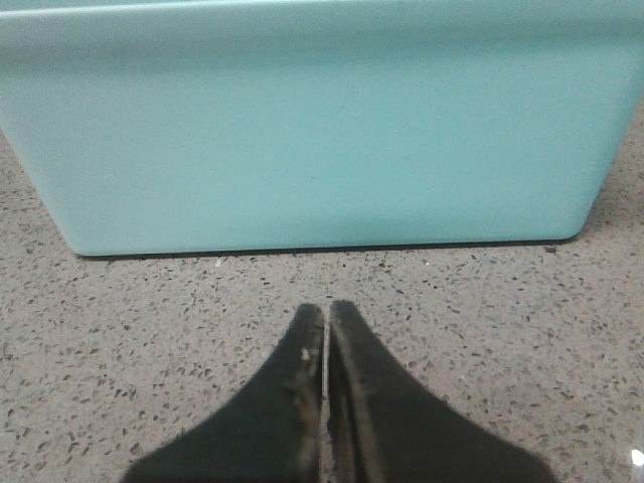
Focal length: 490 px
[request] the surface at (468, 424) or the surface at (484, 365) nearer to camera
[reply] the surface at (468, 424)
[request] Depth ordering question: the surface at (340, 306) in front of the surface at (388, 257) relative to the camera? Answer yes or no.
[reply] yes
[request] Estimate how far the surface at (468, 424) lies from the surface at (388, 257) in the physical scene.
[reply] 15.0cm
